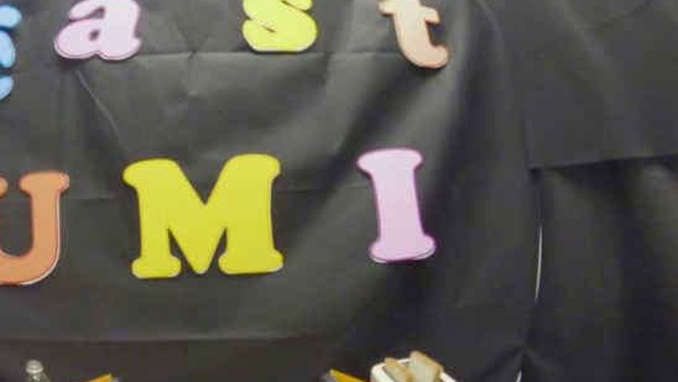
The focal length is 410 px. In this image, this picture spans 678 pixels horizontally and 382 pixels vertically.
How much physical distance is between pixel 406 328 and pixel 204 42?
97.9 centimetres

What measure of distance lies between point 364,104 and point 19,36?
0.970 m

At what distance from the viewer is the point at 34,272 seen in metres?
0.707

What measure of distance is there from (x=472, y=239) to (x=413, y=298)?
248 millimetres

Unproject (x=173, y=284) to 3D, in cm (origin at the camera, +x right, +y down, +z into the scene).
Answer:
(-36.9, 24.3, 82.3)

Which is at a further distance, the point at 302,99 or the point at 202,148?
the point at 302,99

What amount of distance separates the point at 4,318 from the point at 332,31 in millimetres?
1231

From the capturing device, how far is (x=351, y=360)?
912 mm

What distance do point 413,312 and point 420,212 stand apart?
28.8cm

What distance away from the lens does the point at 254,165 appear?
3.036 feet

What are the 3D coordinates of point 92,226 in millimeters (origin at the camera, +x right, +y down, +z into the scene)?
(-556, 87, 776)

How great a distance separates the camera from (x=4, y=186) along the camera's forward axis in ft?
2.290

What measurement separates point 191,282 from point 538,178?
103.2 centimetres

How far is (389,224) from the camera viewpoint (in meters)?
0.996

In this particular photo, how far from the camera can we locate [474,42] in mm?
1203

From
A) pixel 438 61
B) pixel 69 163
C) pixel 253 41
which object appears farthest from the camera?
pixel 438 61

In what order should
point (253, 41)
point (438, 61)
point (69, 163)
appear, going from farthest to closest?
point (438, 61), point (253, 41), point (69, 163)

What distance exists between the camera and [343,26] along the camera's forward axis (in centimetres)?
107.5

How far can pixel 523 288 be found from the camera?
3.491 ft

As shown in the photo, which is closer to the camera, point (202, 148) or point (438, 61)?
point (202, 148)

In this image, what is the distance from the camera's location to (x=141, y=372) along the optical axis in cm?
75.7

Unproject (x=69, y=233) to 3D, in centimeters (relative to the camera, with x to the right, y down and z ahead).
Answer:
(-60.8, 10.2, 75.3)

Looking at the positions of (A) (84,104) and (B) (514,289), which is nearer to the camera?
(A) (84,104)
